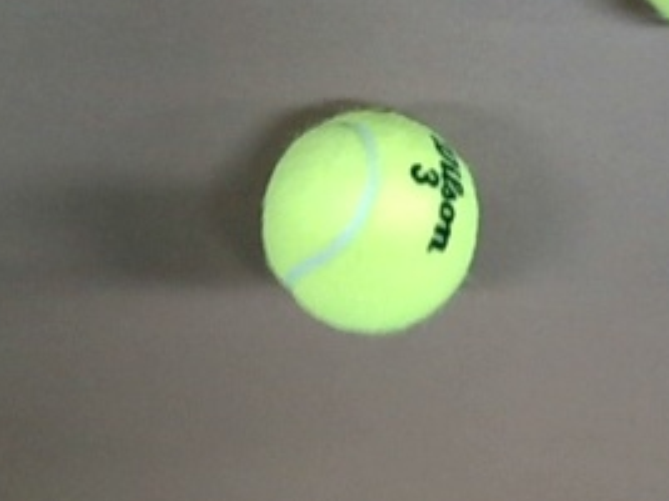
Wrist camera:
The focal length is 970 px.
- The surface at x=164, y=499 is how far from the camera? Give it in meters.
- Its depth is about 0.39 m.
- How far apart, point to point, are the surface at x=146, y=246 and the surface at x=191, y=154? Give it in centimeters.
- About 4 cm apart.
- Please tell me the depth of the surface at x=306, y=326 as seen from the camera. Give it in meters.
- Somewhere near 0.36 m.
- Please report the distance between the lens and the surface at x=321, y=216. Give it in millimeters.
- Close to 281 mm.
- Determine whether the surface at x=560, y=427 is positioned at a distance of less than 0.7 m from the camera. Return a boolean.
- True
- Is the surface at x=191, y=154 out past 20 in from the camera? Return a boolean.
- False
